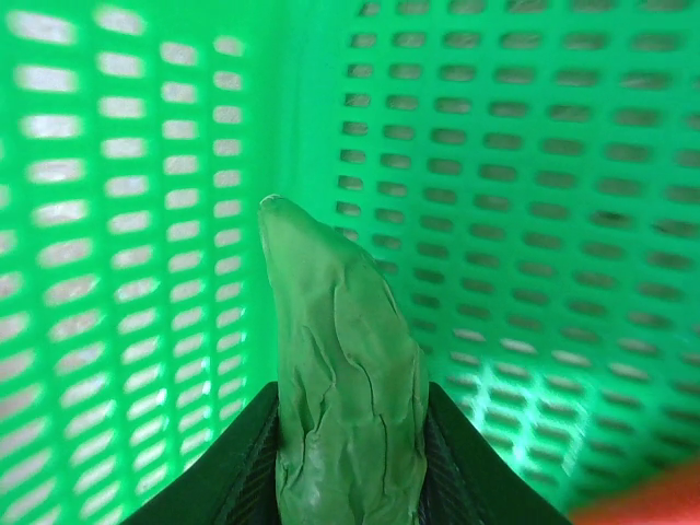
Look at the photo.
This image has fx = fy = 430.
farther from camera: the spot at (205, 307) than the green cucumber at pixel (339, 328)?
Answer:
yes
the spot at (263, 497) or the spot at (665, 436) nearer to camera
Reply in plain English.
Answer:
The spot at (263, 497).
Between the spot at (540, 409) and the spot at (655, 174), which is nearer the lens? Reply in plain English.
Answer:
The closer one is the spot at (655, 174).
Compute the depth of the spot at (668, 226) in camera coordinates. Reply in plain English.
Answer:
Somewhere near 85 millimetres.
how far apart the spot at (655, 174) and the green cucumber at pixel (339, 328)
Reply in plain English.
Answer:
It comes to 69 millimetres.
